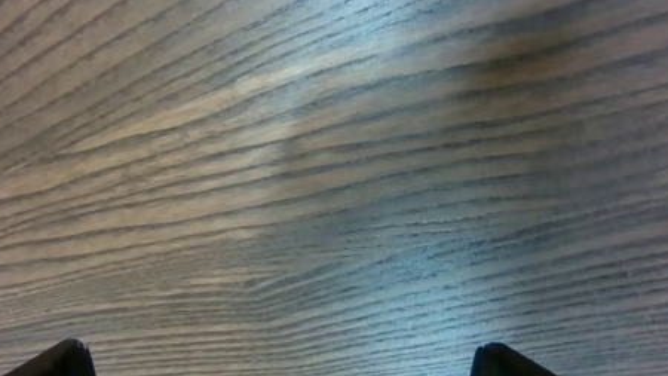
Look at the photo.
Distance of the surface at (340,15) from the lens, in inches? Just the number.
5.8
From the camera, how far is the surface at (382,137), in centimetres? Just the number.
15.8
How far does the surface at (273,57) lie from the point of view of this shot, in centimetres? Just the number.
15.6
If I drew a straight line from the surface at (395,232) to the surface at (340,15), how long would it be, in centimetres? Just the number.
7.3
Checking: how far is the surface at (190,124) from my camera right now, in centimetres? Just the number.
17.0
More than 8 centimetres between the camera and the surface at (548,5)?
Yes.
